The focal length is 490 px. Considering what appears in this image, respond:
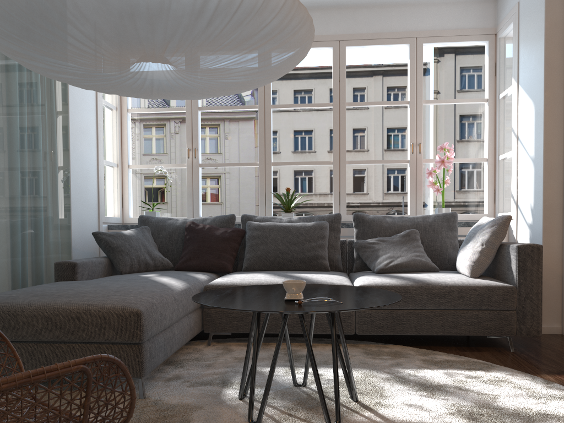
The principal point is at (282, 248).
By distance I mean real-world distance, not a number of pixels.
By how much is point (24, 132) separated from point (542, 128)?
3.51 m

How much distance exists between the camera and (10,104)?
9.88 ft

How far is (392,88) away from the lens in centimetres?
5562

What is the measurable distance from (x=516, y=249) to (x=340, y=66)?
7.93 feet

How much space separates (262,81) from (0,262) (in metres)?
1.90

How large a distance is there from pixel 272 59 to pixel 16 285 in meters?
2.16

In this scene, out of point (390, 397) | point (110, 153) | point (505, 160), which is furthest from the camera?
point (110, 153)

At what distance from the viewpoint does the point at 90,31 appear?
1.78m

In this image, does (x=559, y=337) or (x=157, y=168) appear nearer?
(x=559, y=337)

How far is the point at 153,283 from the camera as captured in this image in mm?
2831

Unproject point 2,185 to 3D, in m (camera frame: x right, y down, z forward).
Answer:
(-1.69, -0.38, 2.94)

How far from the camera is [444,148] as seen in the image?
4144mm

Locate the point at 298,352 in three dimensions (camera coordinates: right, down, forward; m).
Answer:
(0.10, 0.62, 2.90)

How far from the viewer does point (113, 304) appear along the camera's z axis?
7.08 feet

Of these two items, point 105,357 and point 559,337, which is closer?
point 105,357

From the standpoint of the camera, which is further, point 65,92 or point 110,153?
point 110,153

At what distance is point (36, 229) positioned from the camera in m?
3.28

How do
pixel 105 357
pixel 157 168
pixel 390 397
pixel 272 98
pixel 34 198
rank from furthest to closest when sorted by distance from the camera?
pixel 272 98
pixel 157 168
pixel 34 198
pixel 390 397
pixel 105 357

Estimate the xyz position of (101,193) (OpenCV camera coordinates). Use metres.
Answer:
(-1.56, -0.48, 4.22)

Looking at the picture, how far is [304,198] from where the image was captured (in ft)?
196

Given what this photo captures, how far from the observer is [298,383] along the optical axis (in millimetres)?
2321

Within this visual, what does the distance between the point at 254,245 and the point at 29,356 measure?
6.15 ft

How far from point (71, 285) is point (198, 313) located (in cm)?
75
